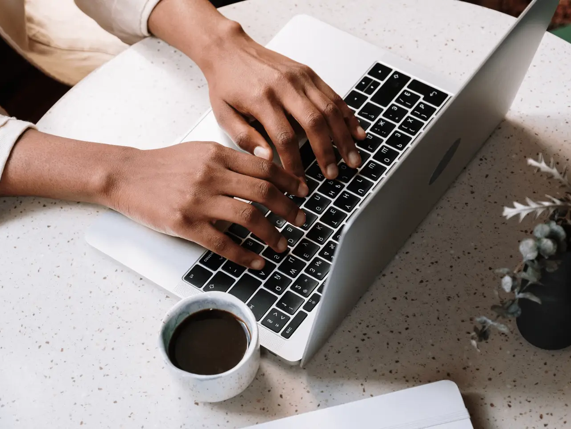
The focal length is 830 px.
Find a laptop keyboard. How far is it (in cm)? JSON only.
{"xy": [322, 207], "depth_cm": 80.5}
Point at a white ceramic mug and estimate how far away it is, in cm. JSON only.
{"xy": [222, 379], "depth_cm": 66.6}
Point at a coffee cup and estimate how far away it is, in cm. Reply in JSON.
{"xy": [210, 346], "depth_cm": 69.2}
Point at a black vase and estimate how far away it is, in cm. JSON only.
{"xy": [559, 303], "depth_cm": 66.4}
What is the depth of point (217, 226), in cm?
80.4
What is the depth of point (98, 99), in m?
0.916
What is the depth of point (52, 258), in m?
0.801
